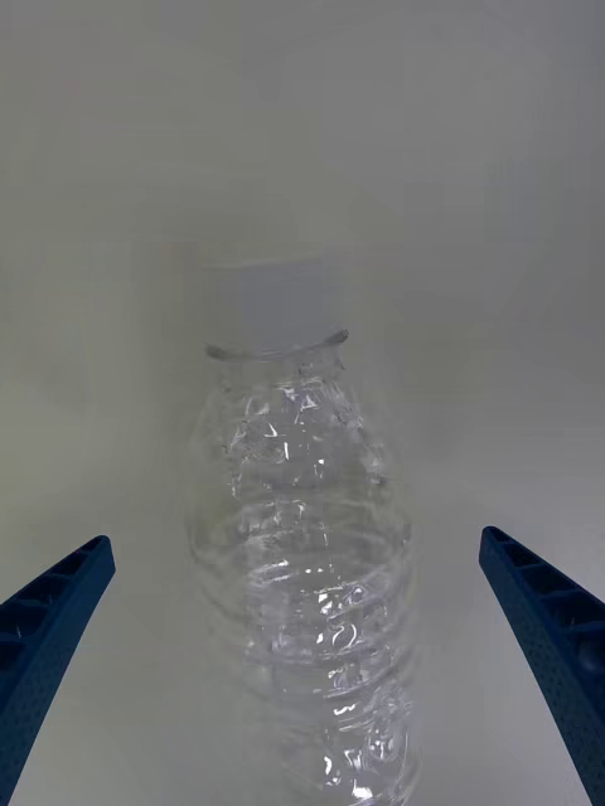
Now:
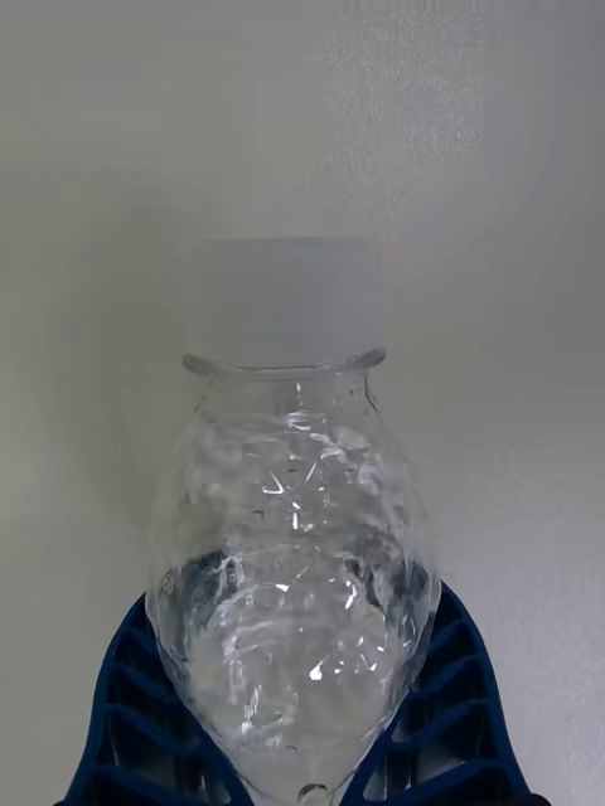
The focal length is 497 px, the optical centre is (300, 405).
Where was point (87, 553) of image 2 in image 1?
[175, 504]
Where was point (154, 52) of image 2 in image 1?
[218, 114]
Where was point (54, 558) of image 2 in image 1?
[150, 508]
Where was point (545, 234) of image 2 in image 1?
[541, 236]
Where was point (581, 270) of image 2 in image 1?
[576, 264]
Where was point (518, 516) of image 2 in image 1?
[530, 476]
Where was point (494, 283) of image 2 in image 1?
[499, 279]
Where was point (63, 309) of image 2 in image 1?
[154, 312]
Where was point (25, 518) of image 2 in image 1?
[128, 476]
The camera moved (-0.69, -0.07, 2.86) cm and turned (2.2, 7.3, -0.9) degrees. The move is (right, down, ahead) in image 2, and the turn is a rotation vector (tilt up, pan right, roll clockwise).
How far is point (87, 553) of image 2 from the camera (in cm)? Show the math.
In image 1: (175, 504)
Lens distortion: small
Without the rotation = (175, 504) rotated by (-2.2, -7.3, 0.9) degrees = (102, 526)
Parallax in y = 526 - 553 = -27 px
Pixels from centre = 526 - 405 = 121 px
Depth = (focal length × move down - pixels from centre × move ahead) / parallax = (497 × (-0.07) - 121 × 2.86) / (-27) = (-34.79 - 346.06) / (-27) = -380.85 / (-27) = 14.1 cm
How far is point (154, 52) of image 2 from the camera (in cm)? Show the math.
In image 1: (218, 114)
Lens distortion: small
Without the rotation = (218, 114) rotated by (-2.2, -7.3, 0.9) degrees = (158, 129)
Parallax in y = 129 - 52 = 77 px
Pixels from centre = 129 - 405 = -276 px
Depth = (focal length × move down - pixels from centre × move ahead) / parallax = (497 × (-0.07) - (-276) × 2.86) / 77 = (-34.79 - (-789.36)) / 77 = 754.57 / 77 = 9.8 cm
